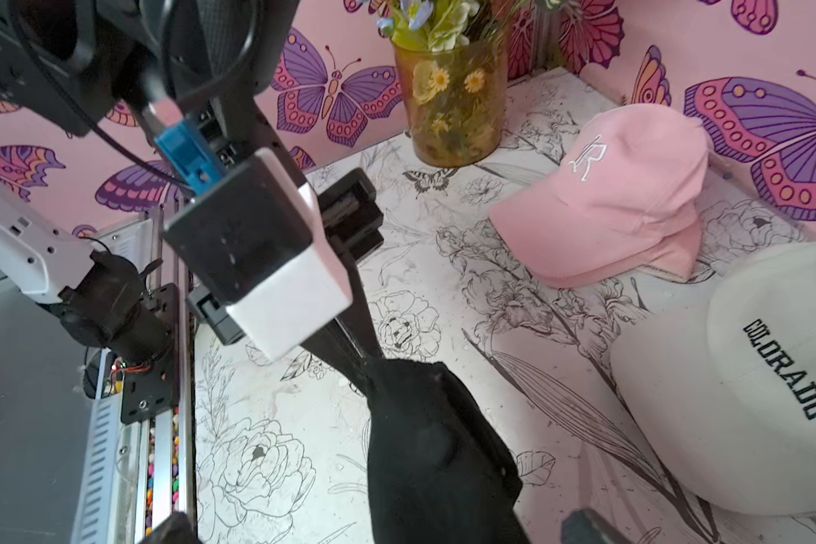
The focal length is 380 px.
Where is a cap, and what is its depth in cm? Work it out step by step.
Pixel: (778, 382)
Edges: (773, 246), (773, 514)
Size in pixels = 514 - 246 = 268 px
True size ~ 21.1 cm
Depth = focal length * true size / size in pixels = 380 * 21.1 / 268 = 29.9 cm
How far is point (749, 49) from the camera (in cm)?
43.1
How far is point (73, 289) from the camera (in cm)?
39.7
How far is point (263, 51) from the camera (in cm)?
16.0
